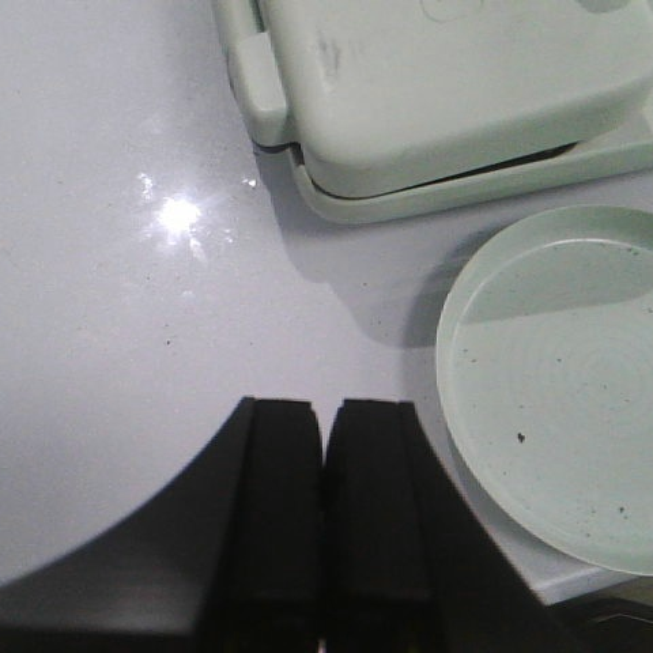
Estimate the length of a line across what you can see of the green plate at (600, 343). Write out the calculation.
Real span ≈ 18.1 cm
Edges: (599, 207), (599, 565)
Apparent span = 565 - 207 = 358 px
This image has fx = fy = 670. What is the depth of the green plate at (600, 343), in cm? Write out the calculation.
Distance from the camera = focal length × real span / apparent span = 670 × 18.1 / 358 = 33.9 cm
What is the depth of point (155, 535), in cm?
7.4
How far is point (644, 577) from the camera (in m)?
0.30
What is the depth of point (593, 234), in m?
0.37
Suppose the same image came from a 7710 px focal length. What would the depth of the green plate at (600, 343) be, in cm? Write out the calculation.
Distance from the camera = focal length × real span / apparent span = 7710 × 18.1 / 358 = 389.8 cm
